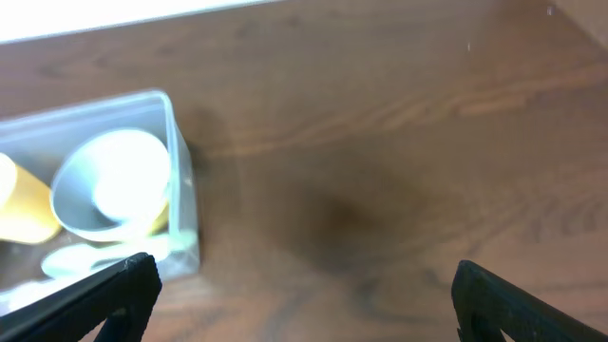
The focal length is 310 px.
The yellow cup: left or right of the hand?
That's left.
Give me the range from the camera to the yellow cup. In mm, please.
I'd say 312 millimetres.
